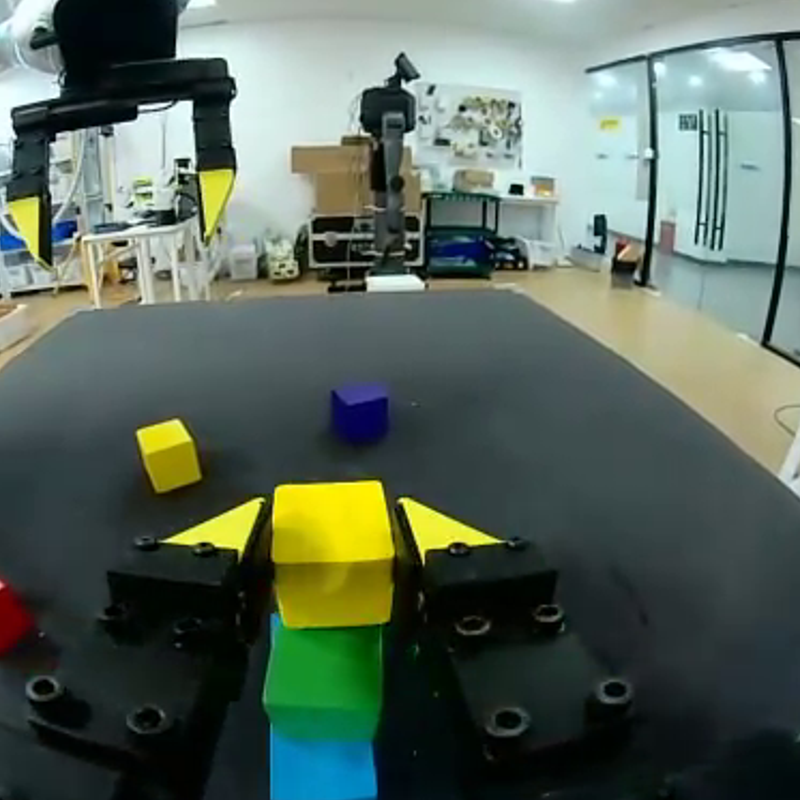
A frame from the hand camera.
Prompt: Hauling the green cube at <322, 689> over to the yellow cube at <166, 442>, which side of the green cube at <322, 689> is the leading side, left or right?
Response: left

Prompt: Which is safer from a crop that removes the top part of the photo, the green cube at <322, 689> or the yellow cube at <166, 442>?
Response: the green cube

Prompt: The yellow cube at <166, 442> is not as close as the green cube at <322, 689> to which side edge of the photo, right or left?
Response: right

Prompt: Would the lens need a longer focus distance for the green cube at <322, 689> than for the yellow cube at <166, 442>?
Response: no

